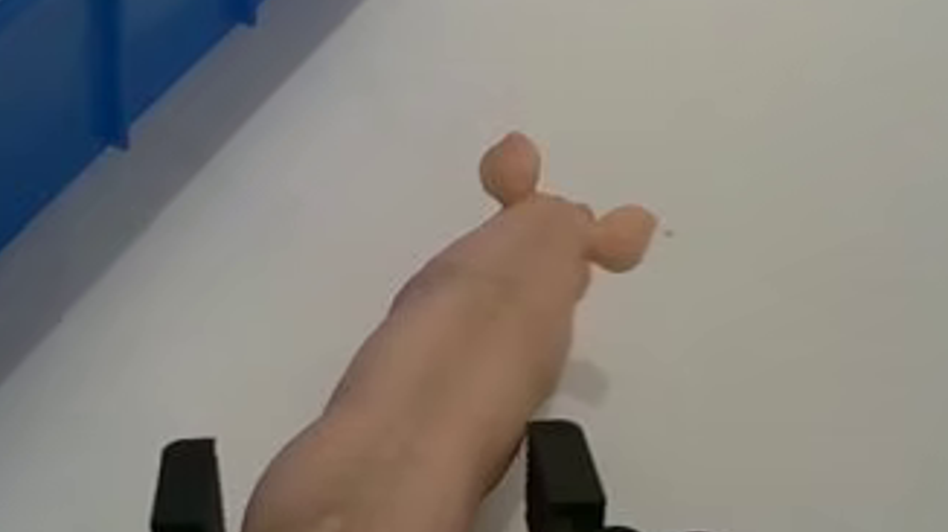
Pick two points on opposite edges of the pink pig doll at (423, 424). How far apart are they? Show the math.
True span ≈ 2.6 cm
Edge pixels: (345, 377), (504, 474)
Span in the image = √((504 − 345)² + (474 − 377)²) = 186 px
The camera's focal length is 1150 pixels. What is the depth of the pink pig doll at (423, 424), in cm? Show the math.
Distance from the camera = focal length × true span ÷ span in the image = 1150 × 2.6 ÷ 186 = 16.1 cm
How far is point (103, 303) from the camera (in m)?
0.211
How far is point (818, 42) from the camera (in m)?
0.291
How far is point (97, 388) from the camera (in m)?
0.200
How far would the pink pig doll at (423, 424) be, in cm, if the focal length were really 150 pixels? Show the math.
Distance from the camera = focal length × true span ÷ span in the image = 150 × 2.6 ÷ 186 = 2.1 cm
